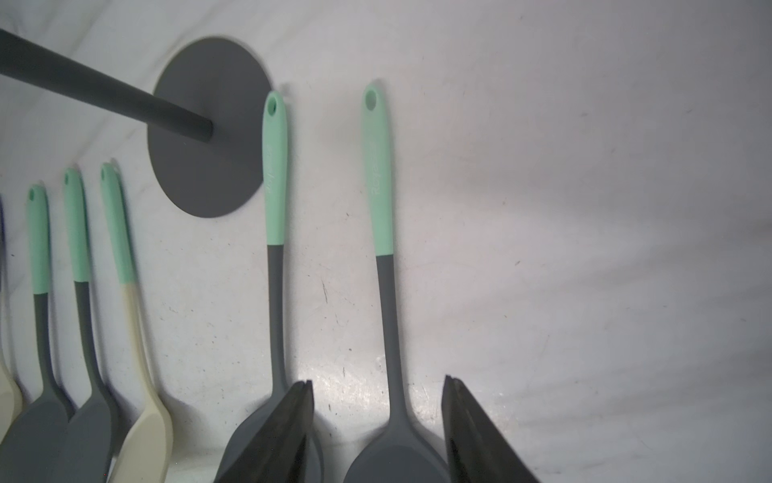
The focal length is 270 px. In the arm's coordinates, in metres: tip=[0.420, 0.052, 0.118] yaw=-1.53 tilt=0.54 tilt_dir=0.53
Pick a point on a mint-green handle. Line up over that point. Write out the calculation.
Mint-green handle: pixel (376, 139)
Going straight down, the gripper lands at: (414, 320)
Offset right in the image: about -0.025 m
Offset up in the image: about 0.116 m
Image right, in the arm's axes = (cos(yaw), sin(yaw)) = (cos(-1.53), sin(-1.53)) = (0.041, -0.999)
Image up, in the arm's axes = (-sin(yaw), cos(yaw)) = (0.999, 0.041)
Move = offset right * image right + offset up * image up = -0.025 * (0.041, -0.999) + 0.116 * (0.999, 0.041) = (0.115, 0.030) m
Target = tip + move = (0.420, 0.052) + (0.115, 0.030) = (0.535, 0.082) m
Distance to move = sqrt(0.115^2 + 0.030^2) = 0.119 m
Lined up already (within 0.02 m)? 0.119 >= 0.02, so no
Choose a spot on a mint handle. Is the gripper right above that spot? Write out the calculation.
Mint handle: pixel (111, 183)
Going straight down, the gripper lands at: (414, 320)
Offset right in the image: about -0.299 m
Offset up in the image: about 0.101 m
Image right, in the arm's axes = (cos(yaw), sin(yaw)) = (cos(-1.53), sin(-1.53)) = (0.041, -0.999)
Image up, in the arm's axes = (-sin(yaw), cos(yaw)) = (0.999, 0.041)
Move = offset right * image right + offset up * image up = -0.299 * (0.041, -0.999) + 0.101 * (0.999, 0.041) = (0.089, 0.303) m
Target = tip + move = (0.420, 0.052) + (0.089, 0.303) = (0.509, 0.355) m
Distance to move = sqrt(0.089^2 + 0.303^2) = 0.316 m
Lined up (within 0.02 m)? 0.316 >= 0.02, so no
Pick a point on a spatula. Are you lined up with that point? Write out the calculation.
Spatula: pixel (146, 451)
Going straight down, the gripper lands at: (414, 320)
Offset right in the image: about -0.247 m
Offset up in the image: about -0.134 m
Image right, in the arm's axes = (cos(yaw), sin(yaw)) = (cos(-1.53), sin(-1.53)) = (0.041, -0.999)
Image up, in the arm's axes = (-sin(yaw), cos(yaw)) = (0.999, 0.041)
Move = offset right * image right + offset up * image up = -0.247 * (0.041, -0.999) + (-0.134) * (0.999, 0.041) = (-0.144, 0.241) m
Target = tip + move = (0.420, 0.052) + (-0.144, 0.241) = (0.276, 0.293) m
Distance to move = sqrt((-0.144)^2 + 0.241^2) = 0.281 m
Lined up (within 0.02 m)? 0.281 >= 0.02, so no
